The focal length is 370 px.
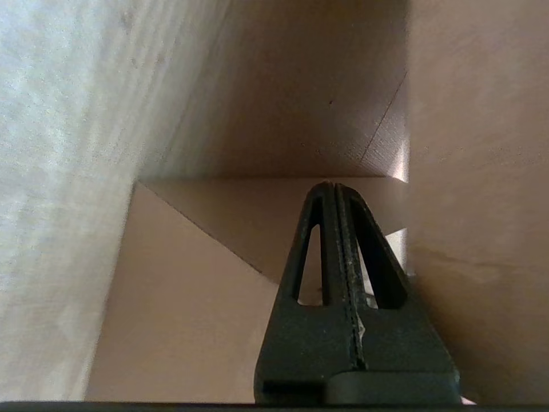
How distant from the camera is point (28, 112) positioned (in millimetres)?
162

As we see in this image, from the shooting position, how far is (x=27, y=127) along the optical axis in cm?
16.3

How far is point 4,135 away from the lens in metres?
0.159

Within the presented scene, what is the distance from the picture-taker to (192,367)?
0.523 ft
